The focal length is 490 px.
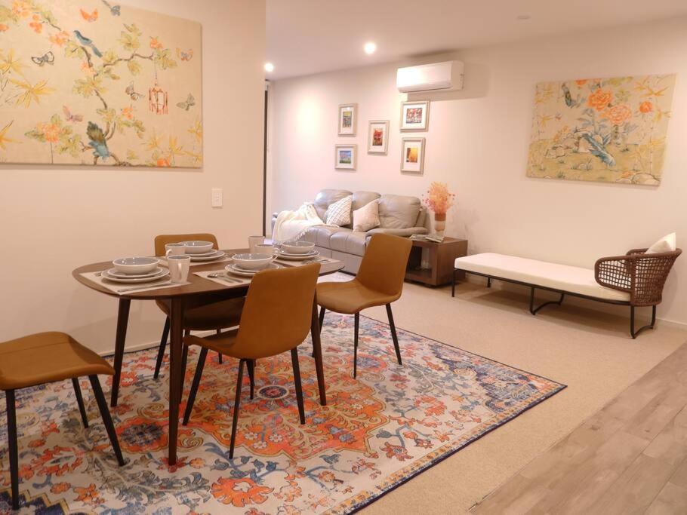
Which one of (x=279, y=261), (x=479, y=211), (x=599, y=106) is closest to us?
(x=279, y=261)

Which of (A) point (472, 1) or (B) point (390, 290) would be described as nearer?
(B) point (390, 290)

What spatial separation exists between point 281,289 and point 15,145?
70.1 inches

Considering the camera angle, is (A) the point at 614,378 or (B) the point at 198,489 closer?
(B) the point at 198,489

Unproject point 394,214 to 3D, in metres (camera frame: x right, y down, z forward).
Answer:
(0.63, -0.53, 6.04)

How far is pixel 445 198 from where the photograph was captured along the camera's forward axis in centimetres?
555

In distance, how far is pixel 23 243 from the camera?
2.77 m

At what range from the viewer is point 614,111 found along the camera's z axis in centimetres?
446

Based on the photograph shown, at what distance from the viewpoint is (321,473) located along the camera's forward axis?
81.5 inches

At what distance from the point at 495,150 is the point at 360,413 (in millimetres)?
3760

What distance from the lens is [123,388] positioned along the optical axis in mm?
2752

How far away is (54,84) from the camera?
2736mm

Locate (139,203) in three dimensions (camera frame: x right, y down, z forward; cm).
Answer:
(-133, -35, 318)

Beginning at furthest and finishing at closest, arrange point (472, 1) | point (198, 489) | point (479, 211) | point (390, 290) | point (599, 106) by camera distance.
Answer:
point (479, 211)
point (599, 106)
point (472, 1)
point (390, 290)
point (198, 489)

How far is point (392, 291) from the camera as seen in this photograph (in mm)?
3141

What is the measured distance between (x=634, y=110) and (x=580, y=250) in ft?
4.43

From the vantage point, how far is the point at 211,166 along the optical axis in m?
3.47

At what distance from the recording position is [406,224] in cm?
593

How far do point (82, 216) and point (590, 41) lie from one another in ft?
15.0

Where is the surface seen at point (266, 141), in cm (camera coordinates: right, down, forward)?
(-132, -198, 830)

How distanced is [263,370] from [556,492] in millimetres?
1750

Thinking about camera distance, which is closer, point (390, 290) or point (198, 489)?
point (198, 489)

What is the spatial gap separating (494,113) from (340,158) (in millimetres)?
2464
